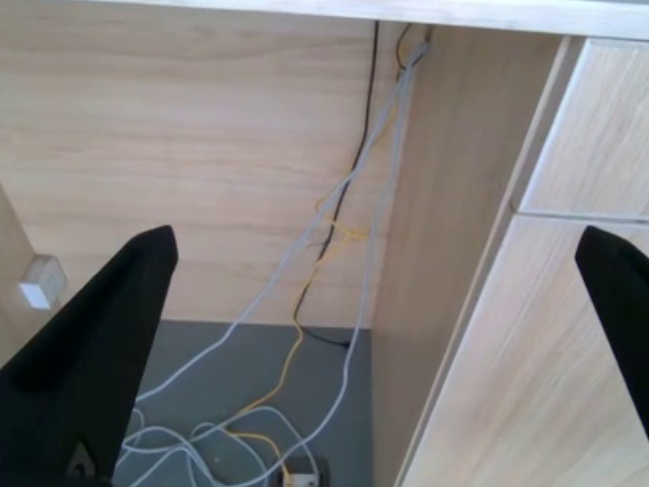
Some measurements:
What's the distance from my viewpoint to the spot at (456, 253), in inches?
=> 19.8
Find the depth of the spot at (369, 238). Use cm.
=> 107.2
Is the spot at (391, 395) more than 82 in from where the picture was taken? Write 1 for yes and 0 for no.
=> 0
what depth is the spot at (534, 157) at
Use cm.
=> 34.0
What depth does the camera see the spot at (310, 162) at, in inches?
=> 37.5
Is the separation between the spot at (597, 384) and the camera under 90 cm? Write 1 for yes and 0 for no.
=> 1
